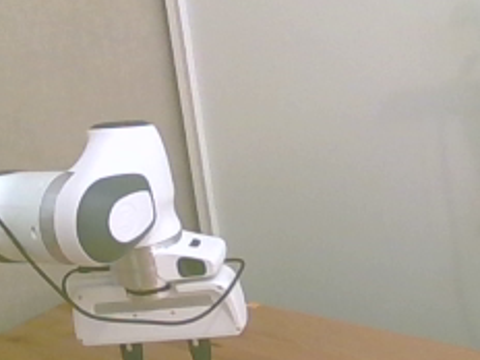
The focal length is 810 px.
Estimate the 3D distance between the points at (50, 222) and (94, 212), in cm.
4.6
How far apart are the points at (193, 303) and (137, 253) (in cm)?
9.0
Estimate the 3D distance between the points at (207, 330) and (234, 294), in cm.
5.6
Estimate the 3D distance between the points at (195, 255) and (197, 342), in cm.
11.4
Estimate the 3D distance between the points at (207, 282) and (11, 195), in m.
0.226
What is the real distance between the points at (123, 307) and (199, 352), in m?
0.101
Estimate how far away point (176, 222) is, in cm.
89.3
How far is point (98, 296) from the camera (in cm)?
92.1
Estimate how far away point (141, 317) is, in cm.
91.9
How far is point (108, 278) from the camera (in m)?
0.927
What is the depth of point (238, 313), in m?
0.895
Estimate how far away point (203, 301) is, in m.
0.903
